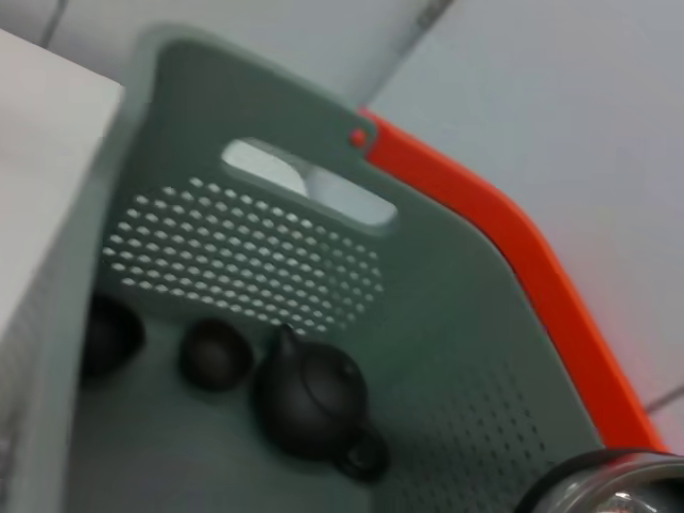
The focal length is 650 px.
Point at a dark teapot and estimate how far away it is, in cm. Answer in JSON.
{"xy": [311, 406], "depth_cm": 38.8}
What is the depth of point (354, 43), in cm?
57.6
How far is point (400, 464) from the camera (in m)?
0.416
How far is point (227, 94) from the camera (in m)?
0.286
